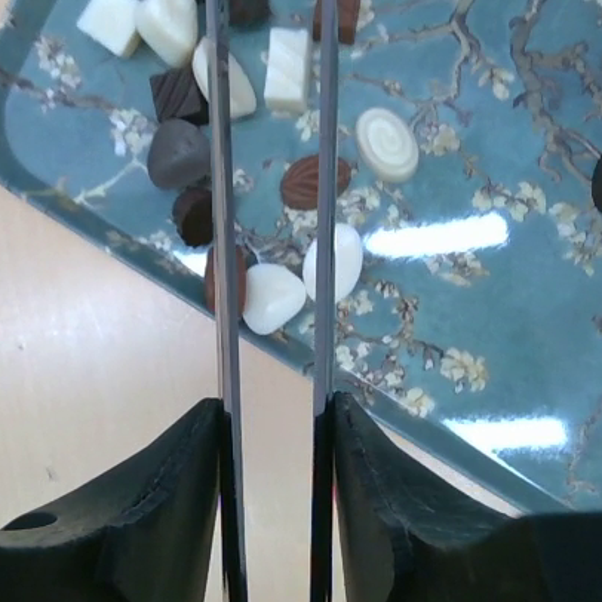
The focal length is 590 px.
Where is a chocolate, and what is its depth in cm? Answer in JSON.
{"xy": [178, 98], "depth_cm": 28.0}
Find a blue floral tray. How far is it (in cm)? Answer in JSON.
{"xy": [573, 355], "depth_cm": 28.8}
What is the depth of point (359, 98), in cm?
28.6
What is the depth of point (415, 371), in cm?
29.5
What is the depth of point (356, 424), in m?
0.118
